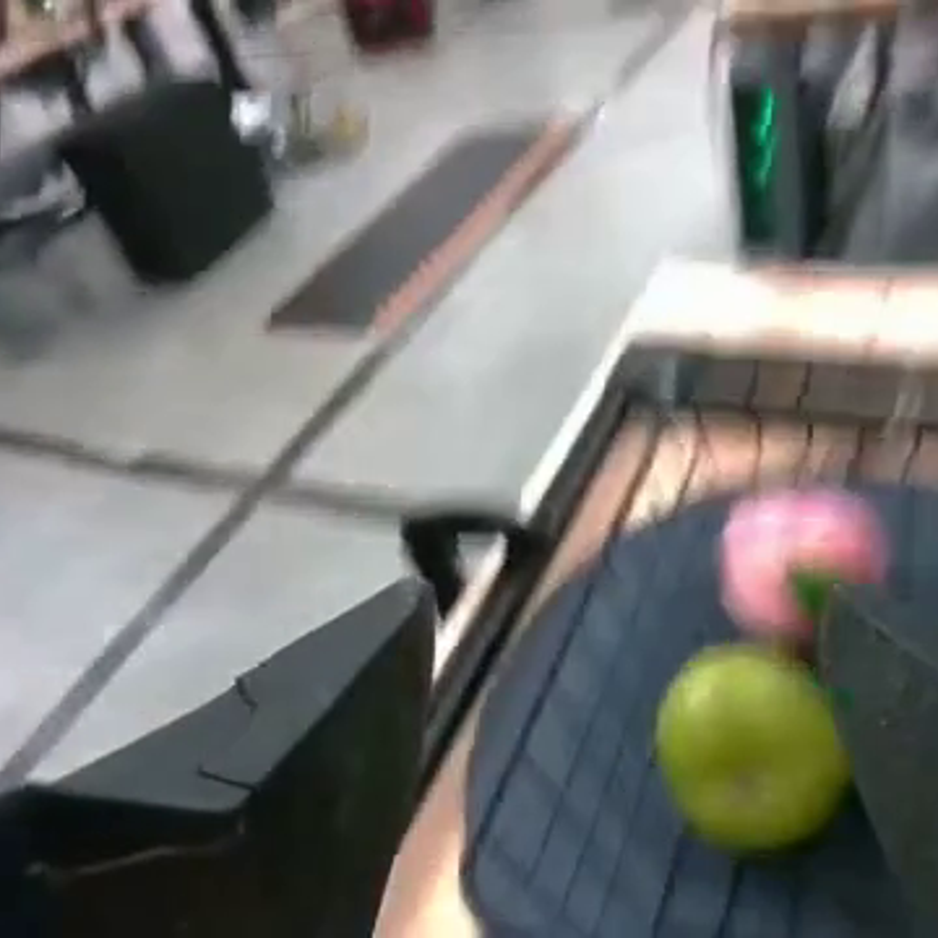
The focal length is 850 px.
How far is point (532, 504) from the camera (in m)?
0.545
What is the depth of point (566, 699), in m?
0.450
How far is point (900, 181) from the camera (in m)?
2.278
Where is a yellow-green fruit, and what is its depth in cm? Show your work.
Pixel: (751, 754)
Opposite edges: (714, 646), (780, 844)
Span in pixels = sqrt((780 - 714)**2 + (844 - 646)**2) = 209 px
Actual span ~ 8.4 cm
Depth = focal length * actual span / span in pixels = 850 * 8.4 / 209 = 34.2 cm
